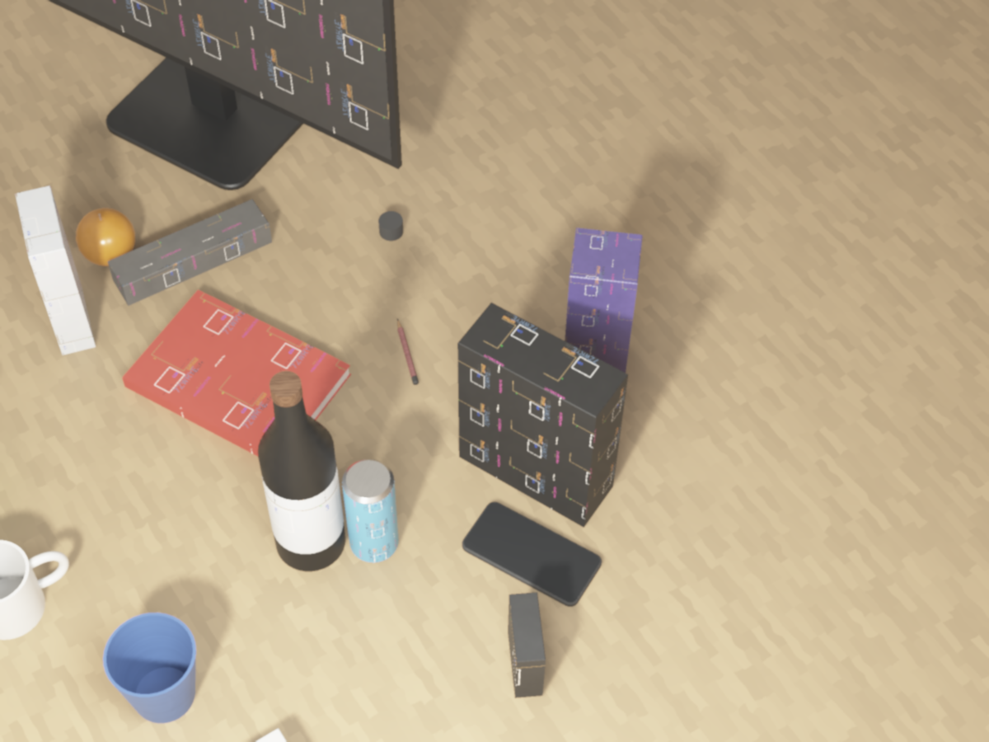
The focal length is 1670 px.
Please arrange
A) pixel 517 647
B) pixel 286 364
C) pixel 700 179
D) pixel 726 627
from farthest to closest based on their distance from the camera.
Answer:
pixel 700 179
pixel 286 364
pixel 726 627
pixel 517 647

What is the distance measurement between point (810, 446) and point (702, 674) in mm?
314

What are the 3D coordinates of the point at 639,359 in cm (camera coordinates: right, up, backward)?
(16.9, 1.4, -195.8)

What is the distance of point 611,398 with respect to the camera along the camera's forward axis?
65.61 inches

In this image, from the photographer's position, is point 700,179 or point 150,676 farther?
point 700,179

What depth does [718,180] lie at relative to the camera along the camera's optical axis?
211.7 cm

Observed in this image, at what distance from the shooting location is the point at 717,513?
1841mm

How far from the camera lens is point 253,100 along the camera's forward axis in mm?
2174

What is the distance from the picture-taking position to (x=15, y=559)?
174.6cm

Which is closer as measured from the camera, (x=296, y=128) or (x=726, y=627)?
(x=726, y=627)

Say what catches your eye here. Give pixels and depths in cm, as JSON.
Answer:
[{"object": "bottle", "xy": [301, 481], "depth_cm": 164.2}, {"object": "cylinder", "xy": [391, 226], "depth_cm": 204.1}]

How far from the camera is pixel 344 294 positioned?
200.7 centimetres

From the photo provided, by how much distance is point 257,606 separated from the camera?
177.0cm

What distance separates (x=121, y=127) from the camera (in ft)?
7.036

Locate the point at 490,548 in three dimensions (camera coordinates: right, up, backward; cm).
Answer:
(-0.4, -19.1, -180.3)

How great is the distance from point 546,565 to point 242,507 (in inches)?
13.42

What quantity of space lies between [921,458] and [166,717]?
0.871m

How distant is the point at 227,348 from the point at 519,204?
1.363ft
